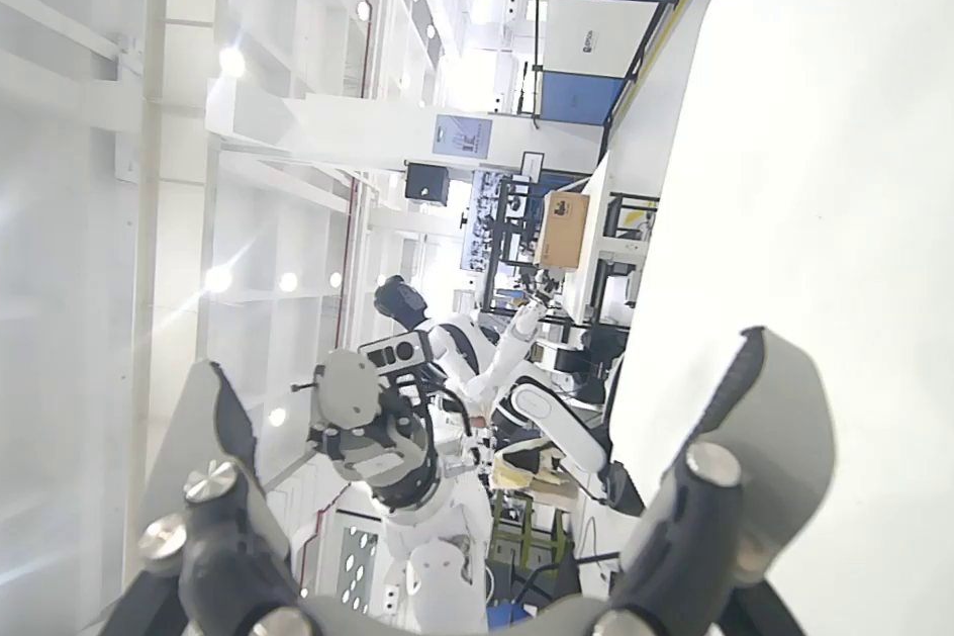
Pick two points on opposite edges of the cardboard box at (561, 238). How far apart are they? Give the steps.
Actual size ~ 28.8 cm
Opposite edges: (556, 269), (569, 190)
Size in pixels = sqrt((569 - 556)**2 + (269 - 190)**2) = 80 px
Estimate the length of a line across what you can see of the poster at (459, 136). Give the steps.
Actual size ~ 63.8 cm
Opposite edges: (435, 134), (489, 139)
Size in pixels = sqrt((489 - 435)**2 + (139 - 134)**2) = 54 px
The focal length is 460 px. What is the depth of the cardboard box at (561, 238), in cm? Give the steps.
Depth = focal length * actual size / size in pixels = 460 * 28.8 / 80 = 165.6 cm
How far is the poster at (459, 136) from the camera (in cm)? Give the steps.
Depth = focal length * actual size / size in pixels = 460 * 63.8 / 54 = 543.5 cm
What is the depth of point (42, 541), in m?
3.96
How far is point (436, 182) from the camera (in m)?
5.72
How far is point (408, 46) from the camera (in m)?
6.25
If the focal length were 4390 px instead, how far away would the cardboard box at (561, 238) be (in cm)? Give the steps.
Depth = focal length * actual size / size in pixels = 4390 * 28.8 / 80 = 1580.4 cm
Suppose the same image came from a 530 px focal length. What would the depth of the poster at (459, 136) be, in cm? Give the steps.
Depth = focal length * actual size / size in pixels = 530 * 63.8 / 54 = 626.2 cm
